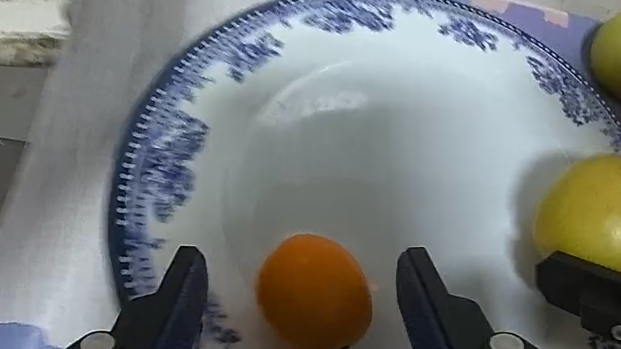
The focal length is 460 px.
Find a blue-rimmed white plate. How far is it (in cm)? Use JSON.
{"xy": [379, 121], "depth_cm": 18.0}
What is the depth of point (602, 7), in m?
0.220
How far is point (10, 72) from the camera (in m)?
0.212
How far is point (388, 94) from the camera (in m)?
0.188
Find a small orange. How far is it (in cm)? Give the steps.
Location: (313, 289)
Opposite edges: (277, 333), (353, 257)
Size in the image = √((353 - 277)² + (333 - 257)²) = 107 px
Actual size ≈ 2.9 cm
Distance = focal length · actual size / size in the image = 460 · 2.9 / 107 = 12.5 cm
